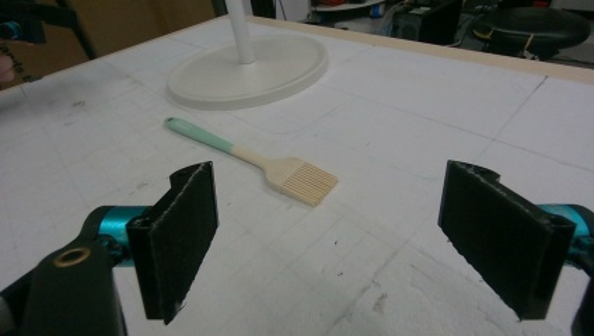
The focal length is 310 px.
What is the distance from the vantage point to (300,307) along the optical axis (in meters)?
0.151

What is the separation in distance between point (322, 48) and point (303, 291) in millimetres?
328

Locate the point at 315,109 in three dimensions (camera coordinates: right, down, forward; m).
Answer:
(0.019, -0.057, 0.302)

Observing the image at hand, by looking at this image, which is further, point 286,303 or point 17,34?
point 17,34

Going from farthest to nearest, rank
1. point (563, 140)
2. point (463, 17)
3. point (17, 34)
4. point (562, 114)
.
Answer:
point (463, 17) > point (17, 34) > point (562, 114) > point (563, 140)

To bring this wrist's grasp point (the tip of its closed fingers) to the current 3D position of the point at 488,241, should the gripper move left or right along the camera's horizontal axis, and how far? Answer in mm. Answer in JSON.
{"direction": "right", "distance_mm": 41}

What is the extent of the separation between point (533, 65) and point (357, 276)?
12.12 inches

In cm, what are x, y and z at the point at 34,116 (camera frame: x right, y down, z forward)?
(-33.2, -6.4, 38.2)

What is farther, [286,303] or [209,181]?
[286,303]

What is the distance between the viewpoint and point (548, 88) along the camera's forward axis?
272mm

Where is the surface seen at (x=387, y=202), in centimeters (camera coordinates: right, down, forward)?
(5.8, 2.2, 19.6)

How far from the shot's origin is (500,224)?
0.243 feet

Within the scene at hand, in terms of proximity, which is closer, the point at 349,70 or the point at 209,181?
the point at 209,181

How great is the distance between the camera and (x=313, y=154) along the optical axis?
0.246m

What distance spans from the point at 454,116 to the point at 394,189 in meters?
0.106

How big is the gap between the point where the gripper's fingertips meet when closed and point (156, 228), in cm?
6.1

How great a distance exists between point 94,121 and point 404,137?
33.7 cm

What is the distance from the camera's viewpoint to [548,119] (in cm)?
23.8

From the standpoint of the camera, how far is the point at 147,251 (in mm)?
65

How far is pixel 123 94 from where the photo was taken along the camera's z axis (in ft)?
1.311

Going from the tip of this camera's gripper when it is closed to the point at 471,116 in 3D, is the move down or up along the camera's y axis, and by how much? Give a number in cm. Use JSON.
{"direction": "up", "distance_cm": 4.9}

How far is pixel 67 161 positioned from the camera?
0.289 m

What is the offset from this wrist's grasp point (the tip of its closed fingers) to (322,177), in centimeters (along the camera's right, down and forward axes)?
(1.0, 0.0, 10.5)

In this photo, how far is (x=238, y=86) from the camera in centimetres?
34.1

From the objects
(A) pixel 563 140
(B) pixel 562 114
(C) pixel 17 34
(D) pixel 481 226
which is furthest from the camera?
(C) pixel 17 34

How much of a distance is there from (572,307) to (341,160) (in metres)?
0.150

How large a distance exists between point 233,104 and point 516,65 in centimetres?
30.0
